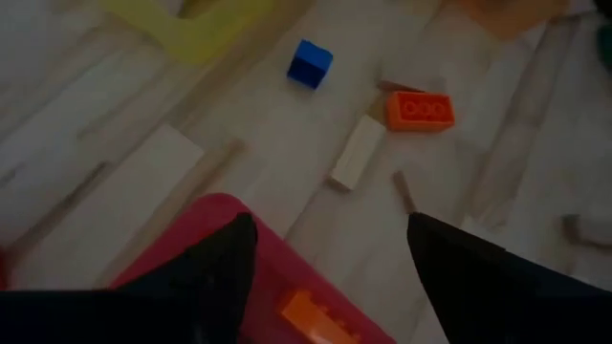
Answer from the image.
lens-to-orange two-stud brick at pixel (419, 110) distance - 297 mm
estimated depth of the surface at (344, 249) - 265 mm
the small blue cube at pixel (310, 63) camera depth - 267 mm
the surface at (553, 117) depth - 382 mm
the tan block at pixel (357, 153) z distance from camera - 278 mm
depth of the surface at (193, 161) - 249 mm
